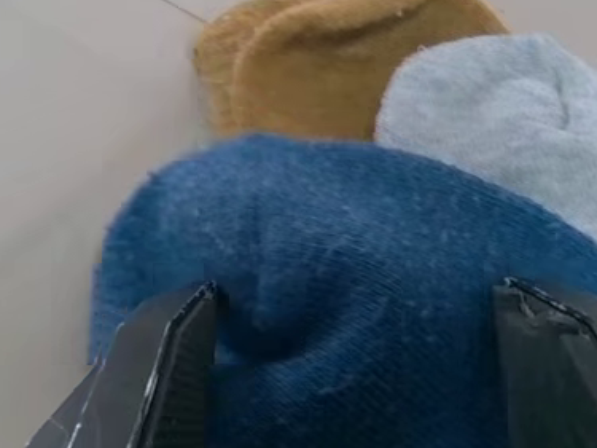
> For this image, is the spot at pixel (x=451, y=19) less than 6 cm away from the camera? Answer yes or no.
no
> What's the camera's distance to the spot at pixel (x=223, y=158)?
10.5 cm
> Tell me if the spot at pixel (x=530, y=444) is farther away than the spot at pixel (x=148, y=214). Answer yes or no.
no
